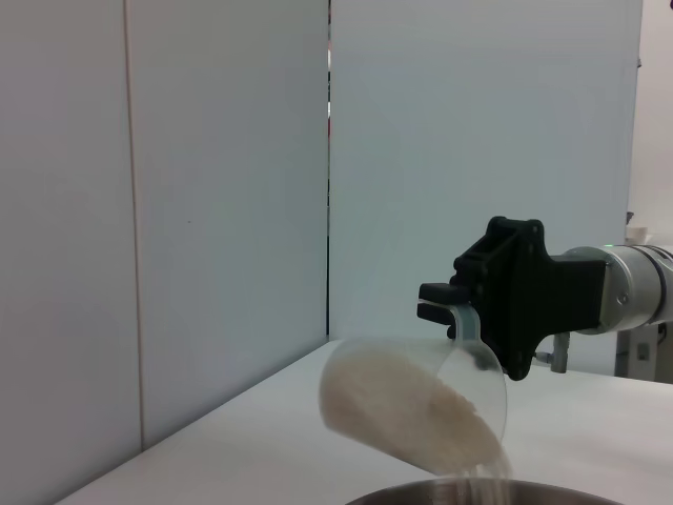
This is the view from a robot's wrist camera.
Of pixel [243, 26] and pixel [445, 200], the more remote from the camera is pixel [445, 200].
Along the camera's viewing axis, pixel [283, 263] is 83.7 centimetres out.
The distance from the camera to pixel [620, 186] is 78.8 centimetres.
